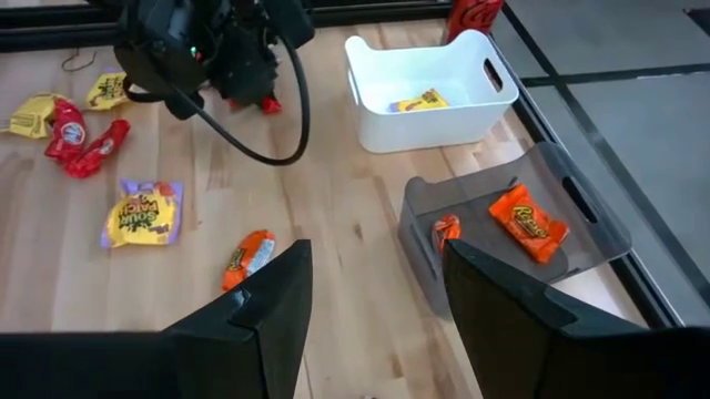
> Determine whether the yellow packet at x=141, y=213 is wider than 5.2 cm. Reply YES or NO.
YES
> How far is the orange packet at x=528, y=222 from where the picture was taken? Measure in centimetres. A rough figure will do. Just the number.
41
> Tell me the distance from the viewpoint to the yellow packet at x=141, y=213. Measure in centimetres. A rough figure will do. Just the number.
38
